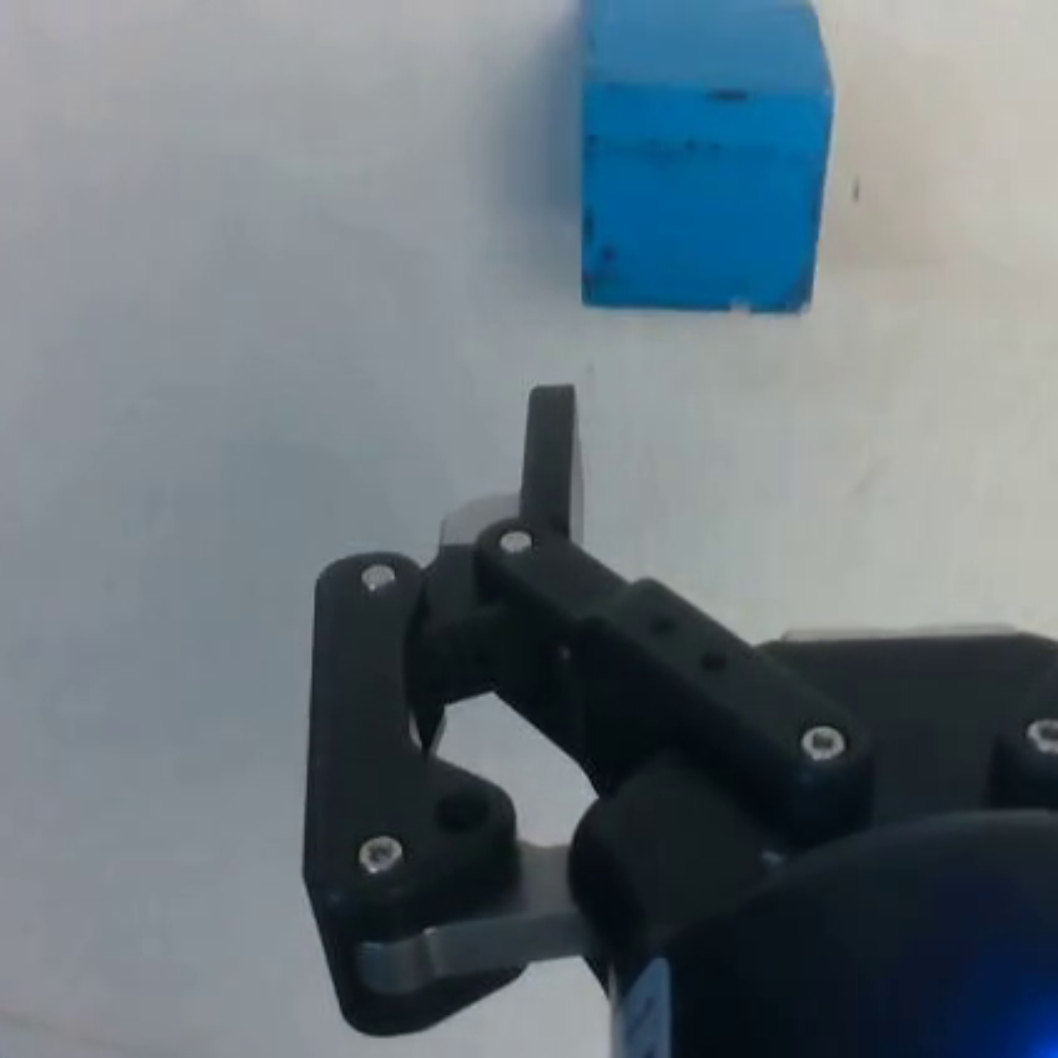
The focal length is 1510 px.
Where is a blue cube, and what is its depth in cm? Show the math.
Location: (704, 98)
Edges: (582, 155), (827, 155)
Apparent span = 827 − 582 = 245 px
True span ≈ 4.8 cm
Depth = focal length × true span ÷ apparent span = 1510 × 4.8 ÷ 245 = 29.6 cm
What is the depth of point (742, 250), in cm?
31.2
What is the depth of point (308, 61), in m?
0.342
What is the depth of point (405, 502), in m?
0.421
